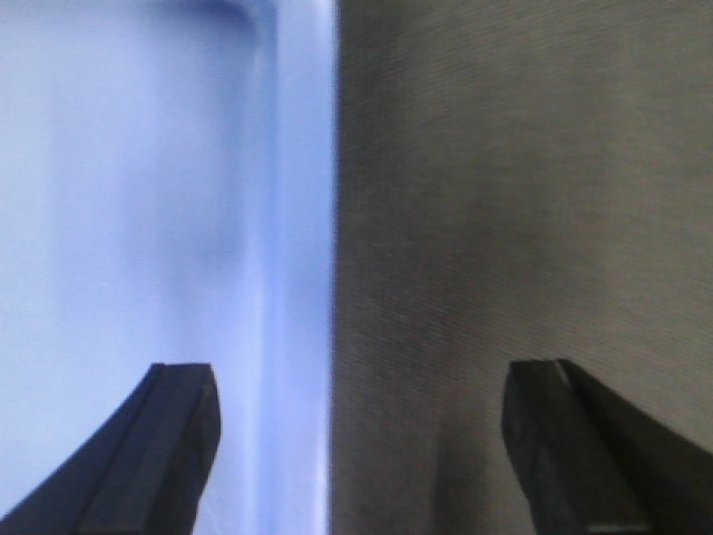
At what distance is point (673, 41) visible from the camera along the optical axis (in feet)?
0.606

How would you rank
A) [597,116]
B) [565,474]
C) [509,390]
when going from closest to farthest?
1. [565,474]
2. [509,390]
3. [597,116]

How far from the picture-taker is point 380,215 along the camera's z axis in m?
0.193

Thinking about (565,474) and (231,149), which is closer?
(565,474)

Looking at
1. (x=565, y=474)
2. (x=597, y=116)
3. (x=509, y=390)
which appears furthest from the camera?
(x=597, y=116)

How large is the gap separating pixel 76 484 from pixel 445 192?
144mm

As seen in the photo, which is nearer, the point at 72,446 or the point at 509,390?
the point at 509,390

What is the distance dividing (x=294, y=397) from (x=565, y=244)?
103mm

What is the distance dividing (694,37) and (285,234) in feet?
0.488

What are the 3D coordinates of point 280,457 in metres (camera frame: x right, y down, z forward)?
(-0.022, 0.061, 0.161)

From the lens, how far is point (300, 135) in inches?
6.04

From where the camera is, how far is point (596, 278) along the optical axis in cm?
18.9

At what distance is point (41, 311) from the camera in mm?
189

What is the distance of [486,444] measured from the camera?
7.70 inches

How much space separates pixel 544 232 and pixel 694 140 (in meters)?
0.061

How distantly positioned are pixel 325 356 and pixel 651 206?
0.397ft

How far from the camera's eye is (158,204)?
189 mm

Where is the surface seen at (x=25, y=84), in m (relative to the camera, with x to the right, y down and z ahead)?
(-0.107, -0.053, 0.178)

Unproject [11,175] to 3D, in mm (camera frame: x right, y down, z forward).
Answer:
(-111, -24, 177)

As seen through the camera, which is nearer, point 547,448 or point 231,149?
point 547,448

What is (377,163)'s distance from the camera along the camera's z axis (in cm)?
19.1

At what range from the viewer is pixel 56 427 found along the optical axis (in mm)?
191

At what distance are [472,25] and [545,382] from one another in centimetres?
12.2
